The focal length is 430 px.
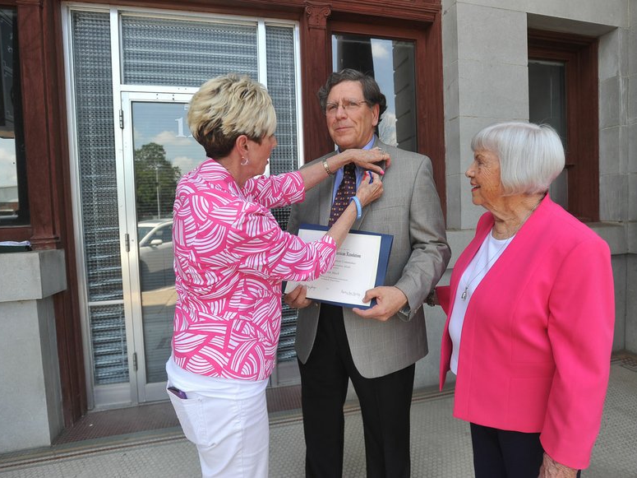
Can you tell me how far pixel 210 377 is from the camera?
55.9 inches

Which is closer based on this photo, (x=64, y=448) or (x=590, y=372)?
(x=590, y=372)

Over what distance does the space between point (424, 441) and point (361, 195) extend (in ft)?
6.31

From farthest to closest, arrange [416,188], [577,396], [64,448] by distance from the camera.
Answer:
[64,448] > [416,188] > [577,396]

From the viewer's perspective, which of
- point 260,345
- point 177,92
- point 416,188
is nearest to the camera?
point 260,345

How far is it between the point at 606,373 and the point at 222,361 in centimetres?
117

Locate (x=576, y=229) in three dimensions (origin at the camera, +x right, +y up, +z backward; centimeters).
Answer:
(79, 3, -129)

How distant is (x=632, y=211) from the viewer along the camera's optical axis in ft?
13.0

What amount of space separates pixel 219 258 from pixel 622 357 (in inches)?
169

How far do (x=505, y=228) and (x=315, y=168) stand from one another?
2.64 ft

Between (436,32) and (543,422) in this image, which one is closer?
(543,422)

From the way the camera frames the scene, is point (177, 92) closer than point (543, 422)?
No

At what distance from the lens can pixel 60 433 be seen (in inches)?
115

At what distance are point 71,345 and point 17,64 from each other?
1.98 meters

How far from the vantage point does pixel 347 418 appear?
3066 millimetres

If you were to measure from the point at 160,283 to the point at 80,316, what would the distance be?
1.98ft

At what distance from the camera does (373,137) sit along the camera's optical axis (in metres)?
1.92

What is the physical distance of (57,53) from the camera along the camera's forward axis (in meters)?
2.95

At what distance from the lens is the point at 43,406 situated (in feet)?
9.06

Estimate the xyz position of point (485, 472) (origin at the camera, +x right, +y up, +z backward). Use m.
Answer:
(0.62, -0.87, -1.58)

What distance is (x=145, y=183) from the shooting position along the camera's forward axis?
3269 millimetres

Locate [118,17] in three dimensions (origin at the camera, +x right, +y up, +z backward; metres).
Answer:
(-1.45, 1.61, -3.10)

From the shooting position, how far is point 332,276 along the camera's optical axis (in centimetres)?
168
